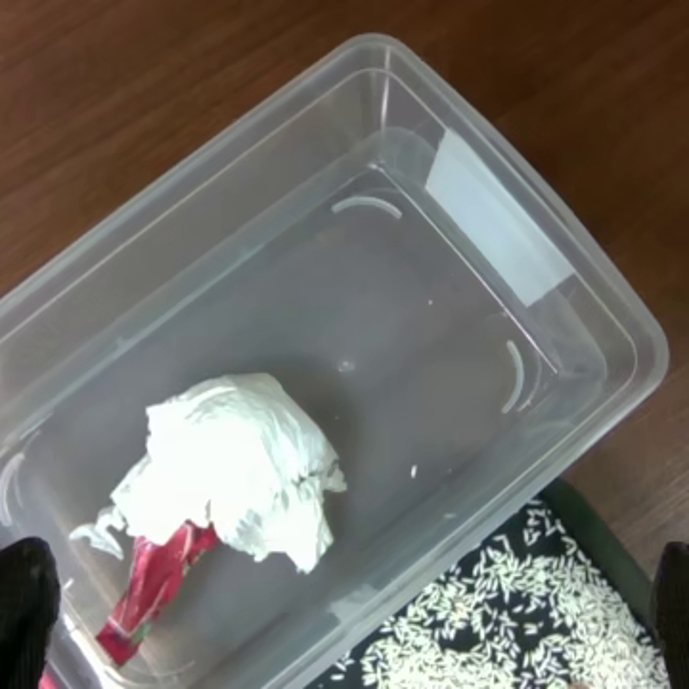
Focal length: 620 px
the red wrapper at pixel (x=161, y=565) L/R of the gripper: Left.
the red wrapper at pixel (x=161, y=565) approach depth from the gripper tips: 6.1 in.
